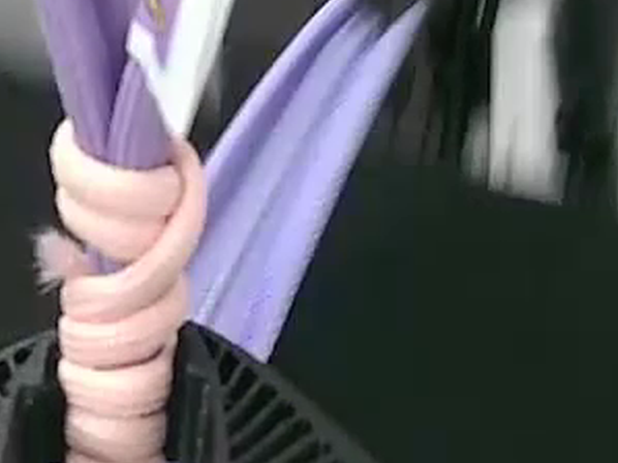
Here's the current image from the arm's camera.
the point at x=182, y=114 distance from lens = 9.9 cm
the point at x=182, y=56 distance from lens = 9.6 cm
the point at x=329, y=397 distance from lens = 36.9 cm
the point at x=69, y=435 distance from lens = 12.2 cm
the point at x=443, y=259 distance from lens = 41.0 cm
the point at x=180, y=38 distance from lens = 9.5 cm
